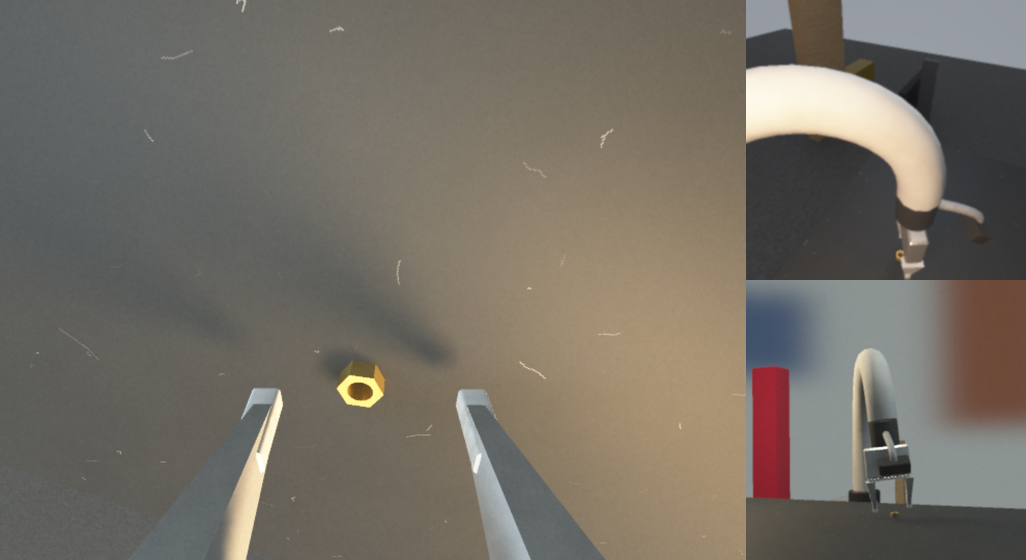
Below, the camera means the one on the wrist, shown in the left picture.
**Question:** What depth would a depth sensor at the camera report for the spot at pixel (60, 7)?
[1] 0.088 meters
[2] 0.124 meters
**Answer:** [1]

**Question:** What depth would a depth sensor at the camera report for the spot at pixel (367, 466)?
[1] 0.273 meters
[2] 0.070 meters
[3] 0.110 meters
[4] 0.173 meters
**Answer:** [4]

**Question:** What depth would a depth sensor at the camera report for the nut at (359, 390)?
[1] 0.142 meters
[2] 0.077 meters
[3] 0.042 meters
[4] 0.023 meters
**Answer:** [1]

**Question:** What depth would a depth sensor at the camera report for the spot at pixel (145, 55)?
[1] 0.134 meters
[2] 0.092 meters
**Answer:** [2]

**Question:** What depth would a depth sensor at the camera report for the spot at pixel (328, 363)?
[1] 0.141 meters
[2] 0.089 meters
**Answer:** [1]

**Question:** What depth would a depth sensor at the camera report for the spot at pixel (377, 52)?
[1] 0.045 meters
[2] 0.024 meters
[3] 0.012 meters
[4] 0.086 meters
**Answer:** [4]

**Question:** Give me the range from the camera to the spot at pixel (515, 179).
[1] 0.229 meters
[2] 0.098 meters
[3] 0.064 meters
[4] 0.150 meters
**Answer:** [2]

